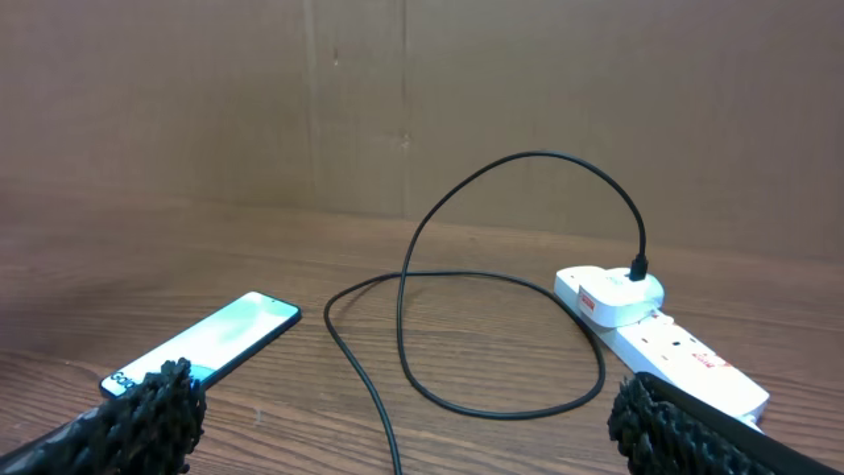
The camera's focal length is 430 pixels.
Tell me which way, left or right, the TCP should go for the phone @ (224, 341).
Left
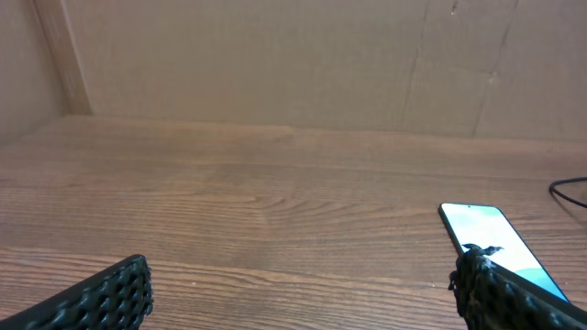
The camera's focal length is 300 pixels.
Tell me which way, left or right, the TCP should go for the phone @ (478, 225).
Right
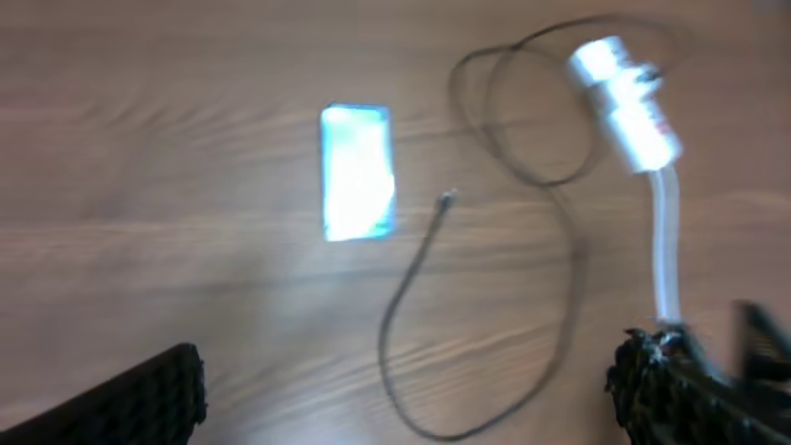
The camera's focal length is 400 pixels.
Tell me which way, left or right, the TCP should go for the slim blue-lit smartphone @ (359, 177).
Left
